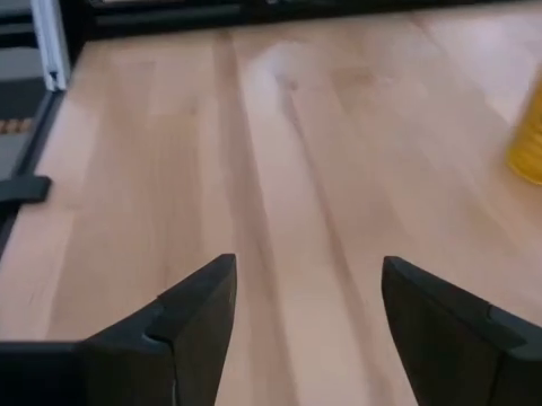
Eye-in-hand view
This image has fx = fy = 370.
the spot at (191,351) range from camera: 6.5 centimetres
straight-line distance the spot at (96,155) to the spot at (517,162): 34.8 centimetres
the spot at (324,385) distance from lens: 19.1 centimetres
the spot at (332,201)/the spot at (392,140) farther from lens: The spot at (392,140)
